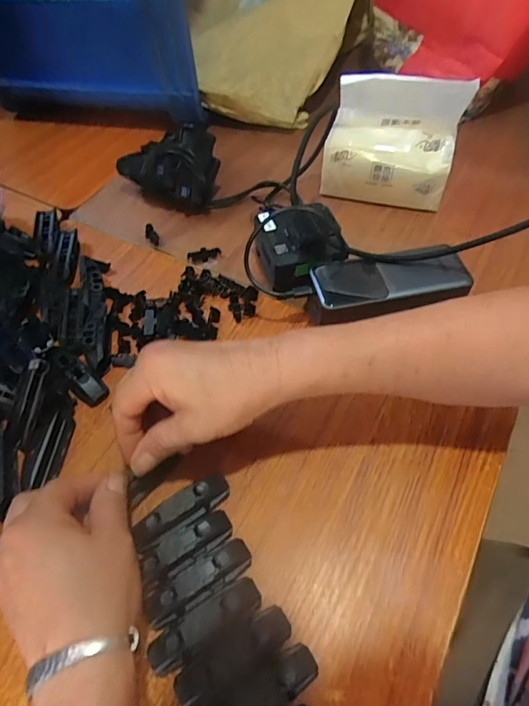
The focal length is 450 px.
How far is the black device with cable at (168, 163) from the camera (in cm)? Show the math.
Endpoints: (115, 166), (220, 166)
True size ≈ 11.8 cm
Apparent size = 220 - 115 = 105 px
Distance from the camera = focal length * true size / apparent size = 450 * 11.8 / 105 = 50.6 cm
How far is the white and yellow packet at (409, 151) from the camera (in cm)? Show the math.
Endpoints: (321, 194), (478, 80)
True size ≈ 20.4 cm
Apparent size = sqrt((478 - 321)^2 + (194 - 80)^2) = 194 px
Distance from the camera = focal length * true size / apparent size = 450 * 20.4 / 194 = 47.3 cm
